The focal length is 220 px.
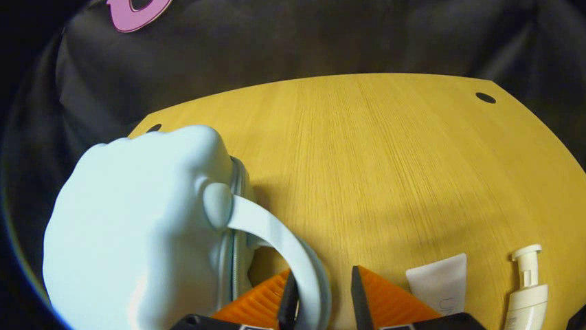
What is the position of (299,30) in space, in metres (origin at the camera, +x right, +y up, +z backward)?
(0.001, 0.351, -0.419)

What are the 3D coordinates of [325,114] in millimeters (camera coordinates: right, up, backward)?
(56, 103, -381)

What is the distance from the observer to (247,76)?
0.532m

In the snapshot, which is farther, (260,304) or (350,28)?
(350,28)

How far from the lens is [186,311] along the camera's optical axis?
95mm

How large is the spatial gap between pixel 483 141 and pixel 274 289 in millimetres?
373

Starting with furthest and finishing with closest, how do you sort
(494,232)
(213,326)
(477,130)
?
(477,130) → (494,232) → (213,326)

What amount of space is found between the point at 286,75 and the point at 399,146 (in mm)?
373

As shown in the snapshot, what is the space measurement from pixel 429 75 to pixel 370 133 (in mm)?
342

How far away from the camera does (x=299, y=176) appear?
282 millimetres

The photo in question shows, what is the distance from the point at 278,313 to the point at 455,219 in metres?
0.210

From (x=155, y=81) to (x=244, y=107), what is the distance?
13.65 inches

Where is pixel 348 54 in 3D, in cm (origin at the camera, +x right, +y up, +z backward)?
(12.3, 30.7, -46.0)

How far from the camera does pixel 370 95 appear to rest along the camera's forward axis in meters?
0.409

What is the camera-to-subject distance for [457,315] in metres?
0.051

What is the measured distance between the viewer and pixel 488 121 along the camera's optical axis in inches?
11.32

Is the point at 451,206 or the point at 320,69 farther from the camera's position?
the point at 320,69

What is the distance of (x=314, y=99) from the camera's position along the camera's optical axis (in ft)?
1.415

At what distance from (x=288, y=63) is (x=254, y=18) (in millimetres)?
164

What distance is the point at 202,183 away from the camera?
144mm

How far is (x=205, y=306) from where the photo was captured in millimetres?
109

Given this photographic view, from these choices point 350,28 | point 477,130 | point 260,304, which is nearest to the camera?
point 260,304

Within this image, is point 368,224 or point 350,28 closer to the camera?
point 368,224
